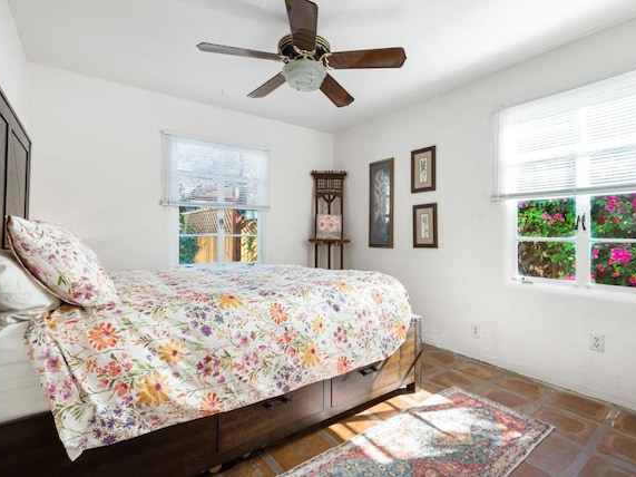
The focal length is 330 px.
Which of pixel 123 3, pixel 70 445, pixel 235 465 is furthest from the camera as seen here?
pixel 123 3

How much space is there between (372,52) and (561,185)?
1783 millimetres

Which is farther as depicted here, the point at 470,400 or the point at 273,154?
the point at 273,154

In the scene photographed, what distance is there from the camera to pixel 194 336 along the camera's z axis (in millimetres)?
1402

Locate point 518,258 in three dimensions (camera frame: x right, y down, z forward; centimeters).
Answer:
(177, 17, 285)

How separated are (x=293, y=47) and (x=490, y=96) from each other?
1946 millimetres

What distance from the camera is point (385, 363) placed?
214 cm

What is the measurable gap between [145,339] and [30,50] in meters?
2.89

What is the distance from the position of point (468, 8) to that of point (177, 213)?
3160 mm

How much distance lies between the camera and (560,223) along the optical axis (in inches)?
102

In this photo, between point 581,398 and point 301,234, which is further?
point 301,234

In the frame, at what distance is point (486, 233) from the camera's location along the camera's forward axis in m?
2.95

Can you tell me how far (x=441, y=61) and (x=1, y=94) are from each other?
2999mm

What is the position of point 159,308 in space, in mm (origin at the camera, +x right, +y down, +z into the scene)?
(-661, 292, 1400)

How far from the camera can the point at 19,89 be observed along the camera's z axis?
2620mm

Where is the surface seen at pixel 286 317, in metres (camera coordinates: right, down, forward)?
(-0.16, 0.40, 1.66)

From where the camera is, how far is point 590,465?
1585 mm

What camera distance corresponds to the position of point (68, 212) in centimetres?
306

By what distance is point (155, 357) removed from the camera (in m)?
1.30

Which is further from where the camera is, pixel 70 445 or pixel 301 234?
pixel 301 234

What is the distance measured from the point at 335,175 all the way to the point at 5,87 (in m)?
3.26

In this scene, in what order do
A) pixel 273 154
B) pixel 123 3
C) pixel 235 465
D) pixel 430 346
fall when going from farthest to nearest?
pixel 273 154 → pixel 430 346 → pixel 123 3 → pixel 235 465

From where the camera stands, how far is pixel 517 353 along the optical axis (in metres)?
2.72
